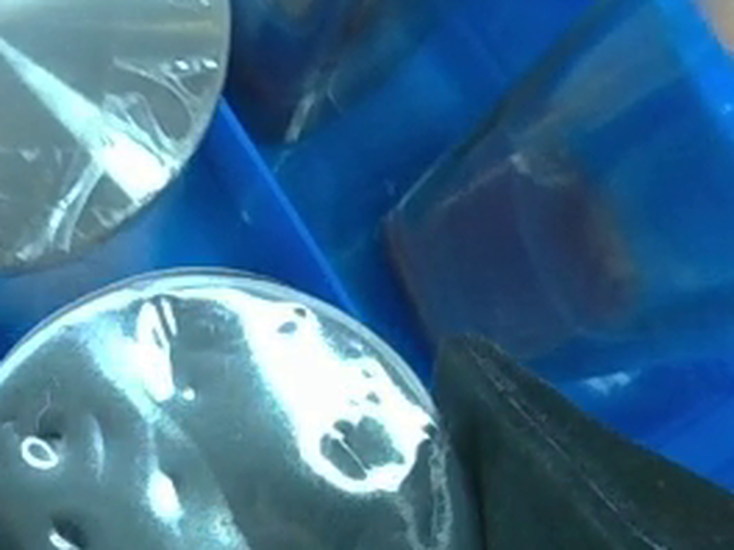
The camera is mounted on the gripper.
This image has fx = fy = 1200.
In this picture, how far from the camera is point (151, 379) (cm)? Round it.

12 centimetres

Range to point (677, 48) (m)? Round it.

0.14 metres

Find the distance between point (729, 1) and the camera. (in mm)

136 millimetres

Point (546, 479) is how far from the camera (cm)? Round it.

10 centimetres

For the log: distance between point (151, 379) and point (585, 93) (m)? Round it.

0.08 metres

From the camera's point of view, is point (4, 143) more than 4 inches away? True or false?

true

